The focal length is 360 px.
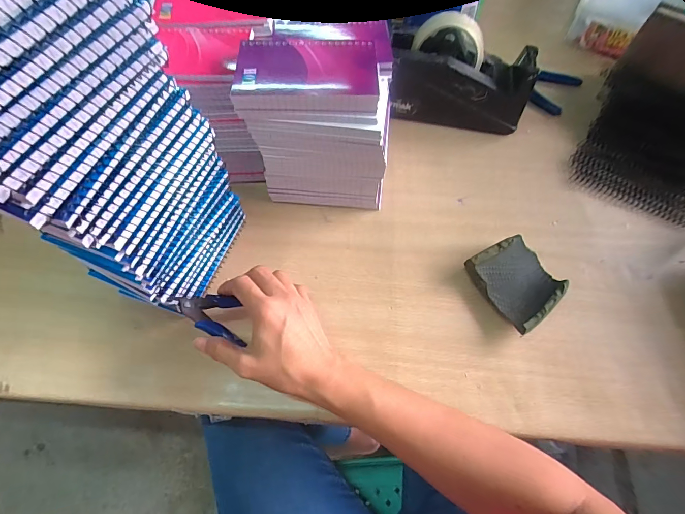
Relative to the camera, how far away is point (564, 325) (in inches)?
14.98

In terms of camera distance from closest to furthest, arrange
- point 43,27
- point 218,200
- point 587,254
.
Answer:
point 43,27 < point 218,200 < point 587,254

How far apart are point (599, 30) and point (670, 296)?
1.426 ft

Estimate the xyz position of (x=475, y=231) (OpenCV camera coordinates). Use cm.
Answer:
(16.0, -3.1, 43.1)

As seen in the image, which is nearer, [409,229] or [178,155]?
[178,155]

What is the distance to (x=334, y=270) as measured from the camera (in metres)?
0.408

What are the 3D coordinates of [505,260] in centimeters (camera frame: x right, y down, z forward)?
(17.5, 0.4, 38.4)

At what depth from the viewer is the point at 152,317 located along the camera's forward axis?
1.264 feet

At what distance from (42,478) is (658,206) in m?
1.696

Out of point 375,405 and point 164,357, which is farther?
point 164,357

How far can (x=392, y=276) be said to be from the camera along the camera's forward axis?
405 mm

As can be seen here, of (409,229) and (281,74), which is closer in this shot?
(281,74)

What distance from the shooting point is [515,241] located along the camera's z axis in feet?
1.271

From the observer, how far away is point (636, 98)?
0.498m

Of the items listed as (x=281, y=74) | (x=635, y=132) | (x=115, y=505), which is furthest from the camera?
(x=115, y=505)

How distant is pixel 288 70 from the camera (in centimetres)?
32.5

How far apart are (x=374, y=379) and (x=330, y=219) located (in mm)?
209

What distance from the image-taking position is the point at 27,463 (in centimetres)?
115.8

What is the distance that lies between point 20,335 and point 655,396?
0.644 metres

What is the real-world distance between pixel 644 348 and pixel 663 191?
0.753ft

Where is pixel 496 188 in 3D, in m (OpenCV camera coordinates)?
(0.200, -0.090, 0.467)

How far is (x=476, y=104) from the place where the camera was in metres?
0.475

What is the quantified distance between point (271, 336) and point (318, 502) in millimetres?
279
